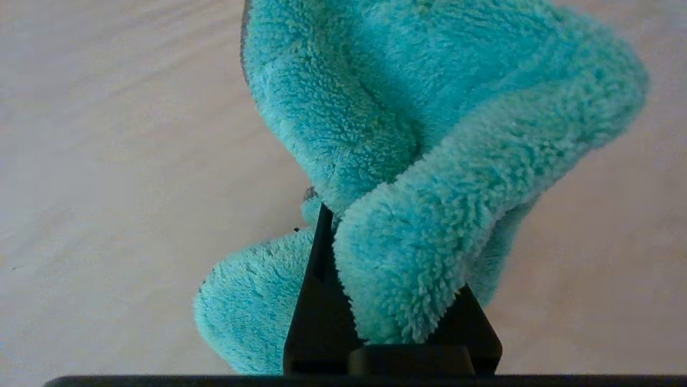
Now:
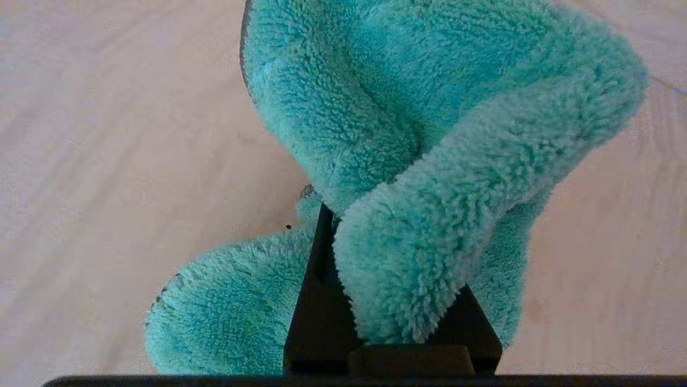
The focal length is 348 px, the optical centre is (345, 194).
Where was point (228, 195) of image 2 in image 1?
[658, 210]
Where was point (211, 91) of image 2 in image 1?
[638, 129]
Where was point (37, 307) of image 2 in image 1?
[559, 242]
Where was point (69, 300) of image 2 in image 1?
[575, 245]
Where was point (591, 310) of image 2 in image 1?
out of view
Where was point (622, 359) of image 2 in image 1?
out of view
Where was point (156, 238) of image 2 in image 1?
[618, 223]
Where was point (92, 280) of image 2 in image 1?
[585, 237]
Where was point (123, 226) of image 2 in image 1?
[598, 208]
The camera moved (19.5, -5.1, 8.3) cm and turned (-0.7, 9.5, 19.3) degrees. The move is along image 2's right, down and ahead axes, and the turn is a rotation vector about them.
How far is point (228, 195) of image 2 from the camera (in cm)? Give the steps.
In image 1: (658, 210)
Lens distortion: small
With the camera's turn undone = (658, 210) rotated by (0.7, -9.5, -19.3) degrees = (556, 121)
Parallax in x = 556 - 228 = 328 px
Pixels from centre = 556 - 345 = 211 px
Depth = (focal length × move right - pixels from centre × move ahead) / parallax = (348 × 19.5 - 211 × 8.3) / 328 = (6786 - 1751.3) / 328 = 5034.7 / 328 = 15.3 cm
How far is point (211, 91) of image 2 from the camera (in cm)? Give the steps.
In image 1: (638, 129)
Lens distortion: small
With the camera's turn undone = (638, 129) rotated by (0.7, -9.5, -19.3) degrees = (519, 57)
Parallax in x = 519 - 211 = 308 px
Pixels from centre = 519 - 345 = 174 px
Depth = (focal length × move right - pixels from centre × move ahead) / parallax = (348 × 19.5 - 174 × 8.3) / 308 = (6786 - 1444.2) / 308 = 5341.8 / 308 = 17.3 cm
